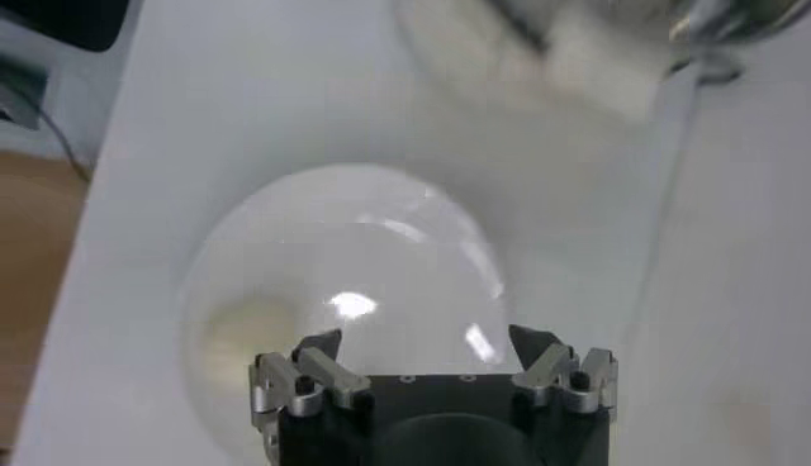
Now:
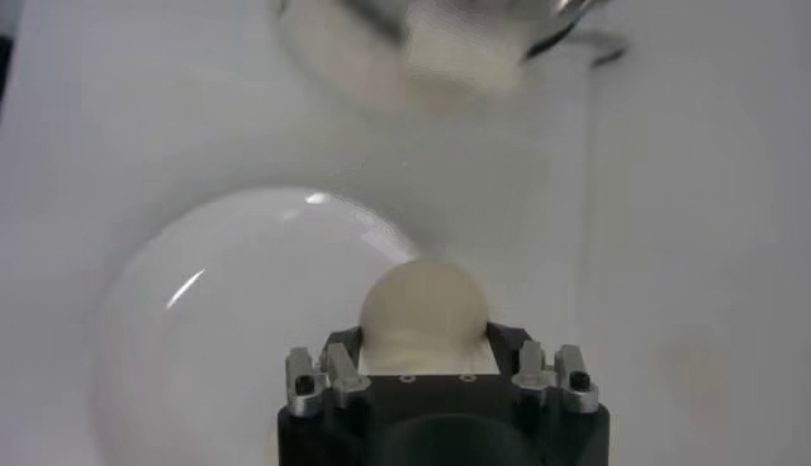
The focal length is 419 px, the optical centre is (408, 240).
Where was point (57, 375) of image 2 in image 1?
[151, 307]
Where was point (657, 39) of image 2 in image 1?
[779, 61]
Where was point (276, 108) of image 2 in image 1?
[379, 83]
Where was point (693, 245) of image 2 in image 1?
[766, 284]
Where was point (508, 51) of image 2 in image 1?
[649, 71]
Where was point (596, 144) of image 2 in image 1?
[687, 165]
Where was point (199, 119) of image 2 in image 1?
[306, 84]
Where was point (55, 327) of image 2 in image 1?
[154, 263]
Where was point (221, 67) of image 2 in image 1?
[333, 35]
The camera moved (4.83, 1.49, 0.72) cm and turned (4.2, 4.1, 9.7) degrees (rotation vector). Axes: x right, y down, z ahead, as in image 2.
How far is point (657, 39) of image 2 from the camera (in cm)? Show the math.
Same point in image 1: (779, 61)
Lens distortion: small
With the camera's turn undone = (779, 61) rotated by (-4.2, -4.1, -9.7) degrees = (689, 53)
Parallax in x = 689 - 657 = 32 px
Pixels from centre = 689 - 408 = 281 px
Depth = (focal length · move right - pixels from centre · move ahead) / parallax = (419 · 4.83 - 281 · 0.72) / 32 = (2023.77 - 202.32) / 32 = 1821.45 / 32 = 56.9 cm
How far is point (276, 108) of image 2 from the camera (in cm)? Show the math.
Same point in image 1: (379, 83)
Lens distortion: small
With the camera's turn undone = (379, 83) rotated by (-4.2, -4.1, -9.7) degrees = (327, 125)
Parallax in x = 327 - 276 = 51 px
Pixels from centre = 327 - 408 = -81 px
Depth = (focal length · move right - pixels from centre · move ahead) / parallax = (419 · 4.83 - (-81) · 0.72) / 51 = (2023.77 - (-58.32)) / 51 = 2082.09 / 51 = 40.8 cm
